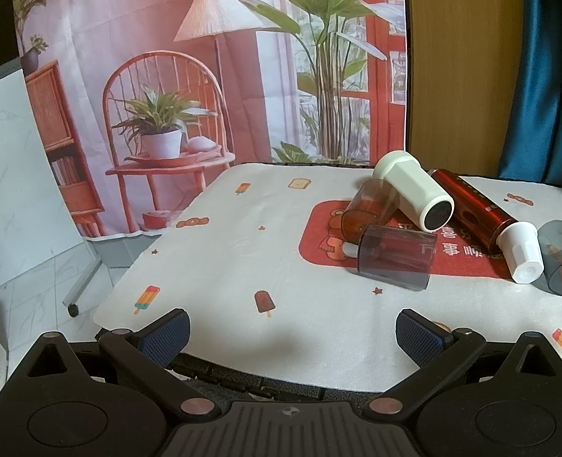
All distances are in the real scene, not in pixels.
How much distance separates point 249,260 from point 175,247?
0.435 ft

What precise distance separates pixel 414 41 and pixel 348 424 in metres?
0.851

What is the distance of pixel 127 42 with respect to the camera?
719 mm

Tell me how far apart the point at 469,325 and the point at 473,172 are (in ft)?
1.687

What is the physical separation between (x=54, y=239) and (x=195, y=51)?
4.098 ft

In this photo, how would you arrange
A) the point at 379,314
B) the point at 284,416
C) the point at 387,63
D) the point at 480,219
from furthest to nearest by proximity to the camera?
the point at 387,63 → the point at 480,219 → the point at 379,314 → the point at 284,416

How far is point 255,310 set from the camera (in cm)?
37.5

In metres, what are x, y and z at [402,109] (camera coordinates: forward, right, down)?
(0.780, 0.325, -0.324)

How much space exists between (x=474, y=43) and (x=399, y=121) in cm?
31.7

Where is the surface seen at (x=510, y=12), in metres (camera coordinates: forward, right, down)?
(0.412, 0.462, -0.450)

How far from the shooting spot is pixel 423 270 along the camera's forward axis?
346 mm

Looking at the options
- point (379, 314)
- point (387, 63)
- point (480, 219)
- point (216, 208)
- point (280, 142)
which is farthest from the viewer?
point (280, 142)

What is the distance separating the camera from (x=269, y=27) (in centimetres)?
69.2

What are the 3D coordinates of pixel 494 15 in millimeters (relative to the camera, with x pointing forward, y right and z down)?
(446, 442, -454)

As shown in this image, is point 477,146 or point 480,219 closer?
point 480,219

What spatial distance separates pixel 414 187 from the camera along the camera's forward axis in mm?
449

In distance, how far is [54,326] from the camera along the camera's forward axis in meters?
1.020

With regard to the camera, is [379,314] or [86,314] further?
[86,314]

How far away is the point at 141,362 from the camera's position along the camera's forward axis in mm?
75

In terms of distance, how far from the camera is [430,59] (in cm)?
64.3

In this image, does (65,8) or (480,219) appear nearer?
(480,219)

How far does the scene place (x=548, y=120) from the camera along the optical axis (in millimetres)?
460

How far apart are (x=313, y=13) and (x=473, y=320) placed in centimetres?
74.2
